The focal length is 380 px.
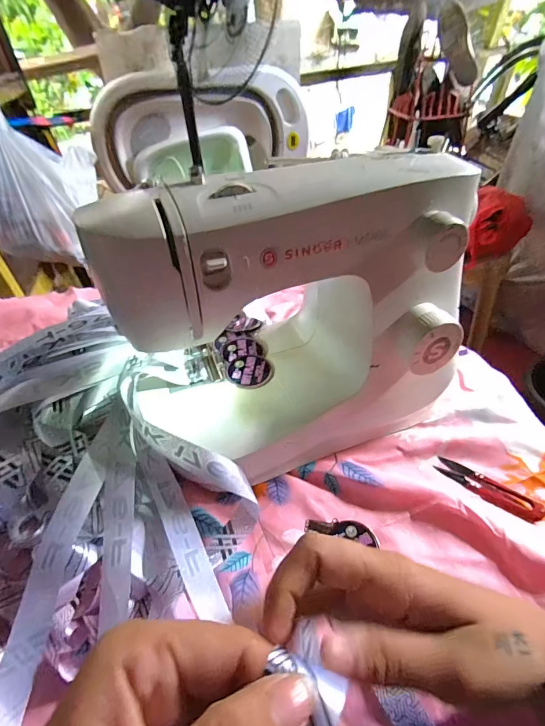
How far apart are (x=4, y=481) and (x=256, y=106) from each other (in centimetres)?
162.2

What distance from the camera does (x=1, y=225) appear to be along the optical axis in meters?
1.112

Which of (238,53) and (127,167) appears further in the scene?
(127,167)

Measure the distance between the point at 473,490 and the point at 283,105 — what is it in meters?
1.596

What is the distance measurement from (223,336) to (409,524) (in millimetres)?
286

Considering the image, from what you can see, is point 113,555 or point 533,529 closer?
point 113,555

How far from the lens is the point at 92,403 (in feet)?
1.244

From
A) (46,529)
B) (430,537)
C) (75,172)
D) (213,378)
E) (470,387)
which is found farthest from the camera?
(75,172)

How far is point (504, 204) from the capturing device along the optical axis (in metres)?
1.014

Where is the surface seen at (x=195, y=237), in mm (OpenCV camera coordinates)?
(-55, -89, 274)

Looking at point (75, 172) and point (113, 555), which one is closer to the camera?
point (113, 555)

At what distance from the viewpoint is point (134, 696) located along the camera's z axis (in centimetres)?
11.3

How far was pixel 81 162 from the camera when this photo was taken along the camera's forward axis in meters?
1.131

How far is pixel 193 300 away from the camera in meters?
0.303

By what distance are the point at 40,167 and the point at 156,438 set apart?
1.064 m

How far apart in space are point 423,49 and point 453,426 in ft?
5.857

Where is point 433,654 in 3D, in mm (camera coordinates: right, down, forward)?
(64, 115, 149)

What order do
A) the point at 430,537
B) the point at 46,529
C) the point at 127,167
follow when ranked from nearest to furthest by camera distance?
the point at 46,529
the point at 430,537
the point at 127,167

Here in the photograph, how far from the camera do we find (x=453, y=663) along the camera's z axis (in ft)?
0.482

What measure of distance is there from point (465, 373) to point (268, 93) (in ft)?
4.638

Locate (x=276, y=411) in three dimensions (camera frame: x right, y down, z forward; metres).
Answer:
(0.004, 0.049, 0.385)

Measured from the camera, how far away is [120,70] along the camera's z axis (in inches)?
56.32

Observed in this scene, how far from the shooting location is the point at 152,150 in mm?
1507
